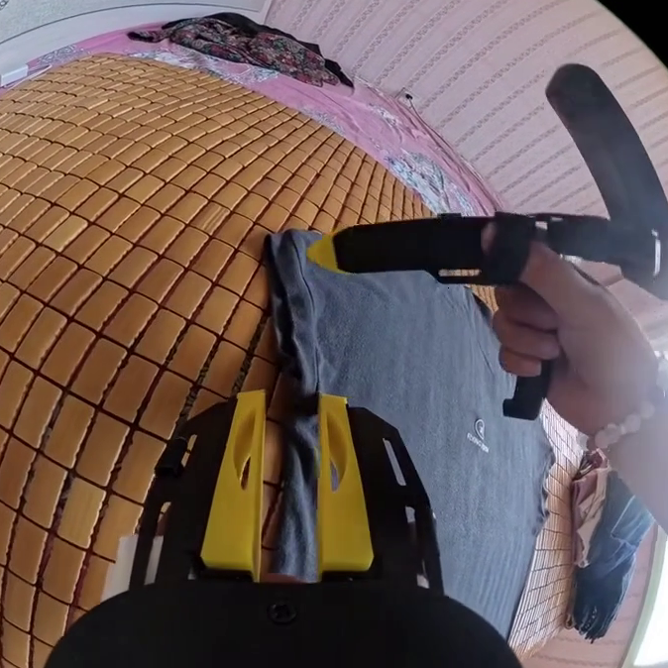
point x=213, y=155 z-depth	262 millimetres.
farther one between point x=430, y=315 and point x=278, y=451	Point x=430, y=315.
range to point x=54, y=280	128 millimetres.
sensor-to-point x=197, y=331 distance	174 millimetres.
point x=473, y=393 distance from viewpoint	337 millimetres.
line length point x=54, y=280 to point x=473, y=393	439 millimetres.
